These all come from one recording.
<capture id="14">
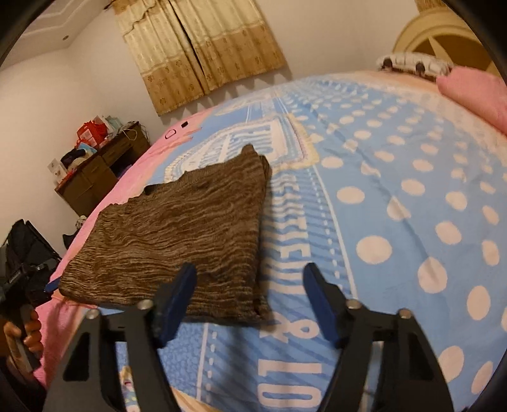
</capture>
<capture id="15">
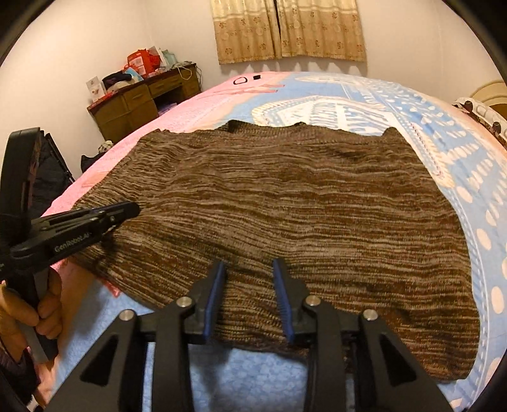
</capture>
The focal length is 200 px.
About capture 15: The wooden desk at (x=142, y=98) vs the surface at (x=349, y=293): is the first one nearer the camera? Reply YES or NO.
NO
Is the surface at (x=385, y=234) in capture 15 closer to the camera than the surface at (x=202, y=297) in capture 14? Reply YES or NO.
YES
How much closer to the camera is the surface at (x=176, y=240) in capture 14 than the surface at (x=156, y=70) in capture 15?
125.3cm
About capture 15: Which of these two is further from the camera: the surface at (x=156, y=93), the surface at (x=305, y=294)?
the surface at (x=156, y=93)
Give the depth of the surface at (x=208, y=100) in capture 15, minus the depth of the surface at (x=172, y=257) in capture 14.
28.7cm
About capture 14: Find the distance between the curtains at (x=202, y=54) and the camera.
142.9cm
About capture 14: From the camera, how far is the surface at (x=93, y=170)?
128.7cm
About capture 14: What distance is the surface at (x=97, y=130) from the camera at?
159.0cm
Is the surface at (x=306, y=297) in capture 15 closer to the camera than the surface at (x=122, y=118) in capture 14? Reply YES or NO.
YES
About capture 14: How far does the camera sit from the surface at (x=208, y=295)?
15.4cm
